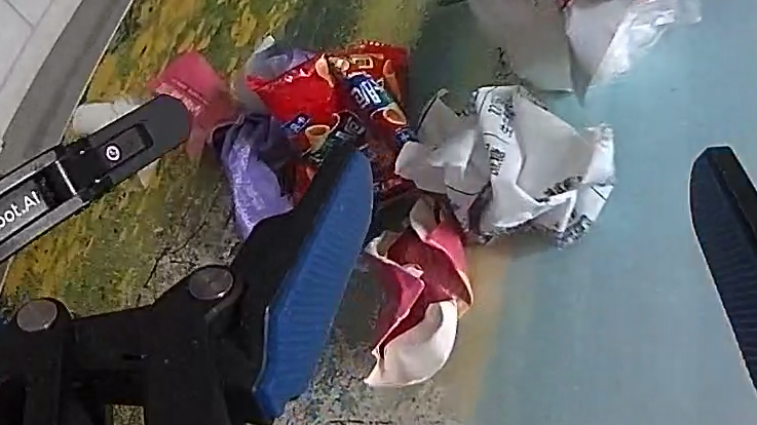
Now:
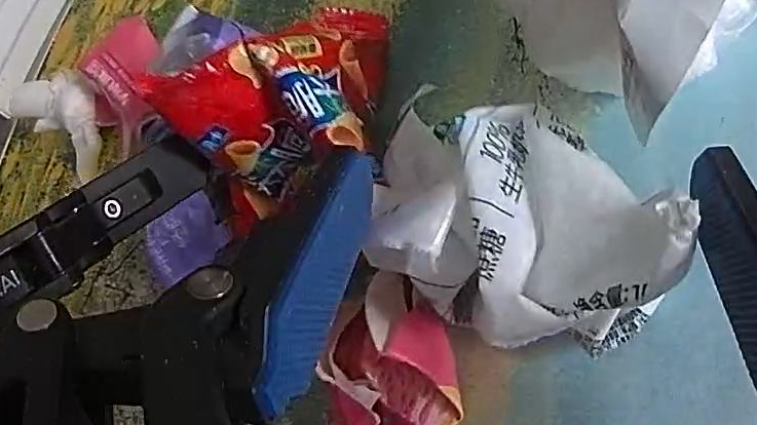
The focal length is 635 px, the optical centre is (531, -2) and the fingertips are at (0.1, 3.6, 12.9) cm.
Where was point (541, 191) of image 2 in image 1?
[523, 129]
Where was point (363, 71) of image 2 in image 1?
[397, 82]
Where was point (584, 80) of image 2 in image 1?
[547, 78]
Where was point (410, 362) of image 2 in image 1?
[443, 250]
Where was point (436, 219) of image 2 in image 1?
[463, 147]
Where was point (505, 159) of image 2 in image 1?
[502, 115]
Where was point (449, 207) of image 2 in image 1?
[470, 142]
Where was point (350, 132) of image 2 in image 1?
[397, 114]
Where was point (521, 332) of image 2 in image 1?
[514, 214]
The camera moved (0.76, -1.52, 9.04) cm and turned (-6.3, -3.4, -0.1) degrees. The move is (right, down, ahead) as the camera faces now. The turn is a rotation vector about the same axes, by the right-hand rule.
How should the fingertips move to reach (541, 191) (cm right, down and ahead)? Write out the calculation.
Match in image 1: (523, 129)
Lens distortion: small
Corrected for the turn = (523, 129) rotated by (6.3, 3.4, 0.1) degrees = (560, 58)
Shift in y = 58 - 191 = -133 px
Pixels from centre = 58 - (-2) = 60 px
Depth = (focal length * move down - pixels from centre * move ahead) / shift = (635 * (-1.52) - 60 * 9.04) / (-133) = (-965.2 - 542.4) / (-133) = -1507.6 / (-133) = 11.3 cm
Right of the camera = (x - centre x) * depth / focal length = (541 - 531) * 11.3 / 635 = 0.2 cm
Down from the camera = (y - centre y) * depth / focal length = (191 - (-2)) * 11.3 / 635 = 3.4 cm
Offset = (right, down, depth) - fingertips = (0.2, 3.4, 11.3) - (0.1, 3.6, 12.9) = (0.1, -0.2, -1.6) cm
Between the fingers? yes
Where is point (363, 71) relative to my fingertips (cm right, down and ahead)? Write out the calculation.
Match in image 1: (397, 82)
Lens distortion: small
Corrected for the turn = (397, 82) rotated by (6.3, 3.4, 0.1) degrees = (437, 11)
Shift in x = 437 - 363 = 74 px
Pixels from centre = 437 - 531 = -94 px
Depth = (focal length * move right - pixels from centre * move ahead) / shift = (635 * 0.76 - (-94) * 9.04) / 74 = (482.6 - (-849.76)) / 74 = 1332.36 / 74 = 18.0 cm
Right of the camera = (x - centre x) * depth / focal length = (363 - 531) * 18.0 / 635 = -4.8 cm
Down from the camera = (y - centre y) * depth / focal length = (71 - (-2)) * 18.0 / 635 = 2.1 cm
Offset = (right, down, depth) - fingertips = (-4.8, 2.1, 18.0) - (0.1, 3.6, 12.9) = (-4.9, -1.5, 5.1) cm
Between the fingers? no
